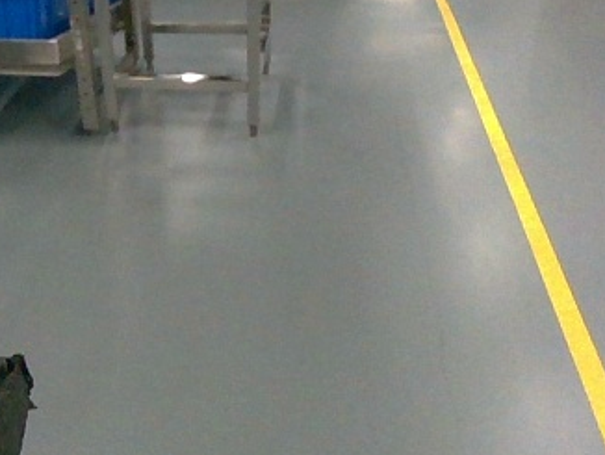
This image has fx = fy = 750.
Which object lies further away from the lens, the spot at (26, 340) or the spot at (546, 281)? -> spot at (546, 281)
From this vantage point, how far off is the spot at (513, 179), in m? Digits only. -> 2.25
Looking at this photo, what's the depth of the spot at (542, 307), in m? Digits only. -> 1.73
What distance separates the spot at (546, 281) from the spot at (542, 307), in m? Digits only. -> 0.11
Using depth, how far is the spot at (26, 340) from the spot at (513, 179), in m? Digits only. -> 1.45
